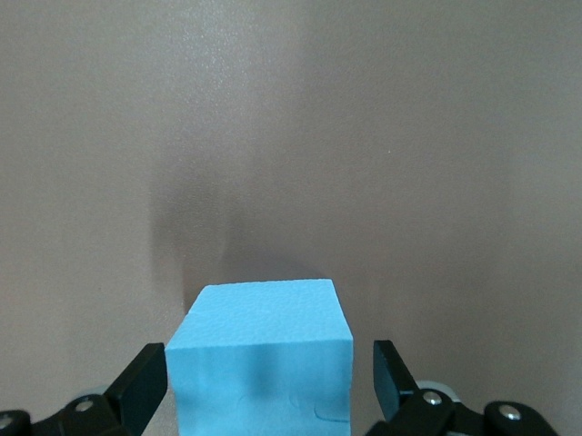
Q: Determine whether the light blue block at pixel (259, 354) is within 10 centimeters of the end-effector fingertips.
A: Yes.
